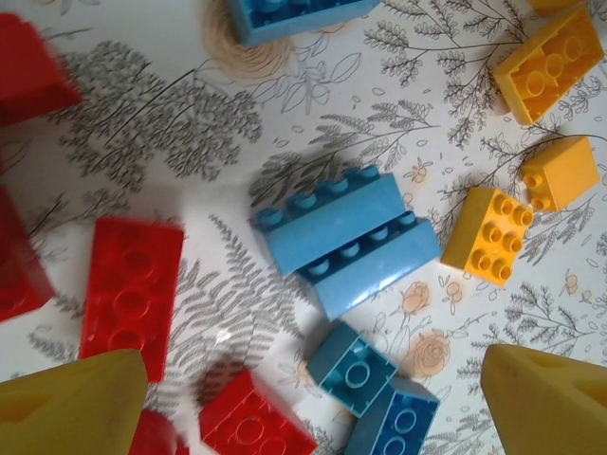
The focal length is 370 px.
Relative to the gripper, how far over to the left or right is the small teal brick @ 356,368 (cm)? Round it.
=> The lateral move that lines the hand up with the small teal brick @ 356,368 is 2 cm to the right.
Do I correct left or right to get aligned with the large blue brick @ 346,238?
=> With the gripper as reference, the large blue brick @ 346,238 sits to the right.
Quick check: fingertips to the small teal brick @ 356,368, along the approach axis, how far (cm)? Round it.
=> The approach-axis offset between the TCP and the small teal brick @ 356,368 is 7 cm.
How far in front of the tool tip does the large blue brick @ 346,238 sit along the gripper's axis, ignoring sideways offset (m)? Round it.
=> The forward offset of the large blue brick @ 346,238 from the gripper's fingertips along the tool axis is 0.07 m.
